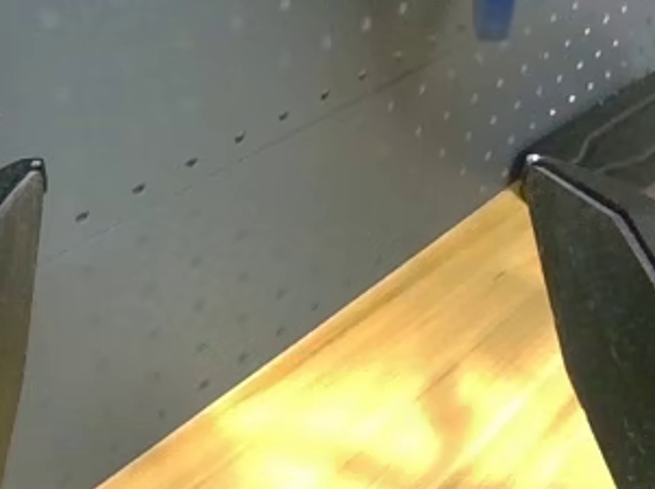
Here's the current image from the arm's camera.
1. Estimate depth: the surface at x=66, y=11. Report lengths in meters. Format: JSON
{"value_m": 0.228}
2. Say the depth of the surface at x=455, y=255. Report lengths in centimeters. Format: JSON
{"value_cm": 49.1}
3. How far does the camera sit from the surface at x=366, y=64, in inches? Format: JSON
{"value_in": 13.9}
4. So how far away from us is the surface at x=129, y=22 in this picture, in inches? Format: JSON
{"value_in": 9.6}
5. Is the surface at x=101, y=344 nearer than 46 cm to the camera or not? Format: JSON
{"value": true}
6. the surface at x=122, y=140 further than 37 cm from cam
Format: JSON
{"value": false}
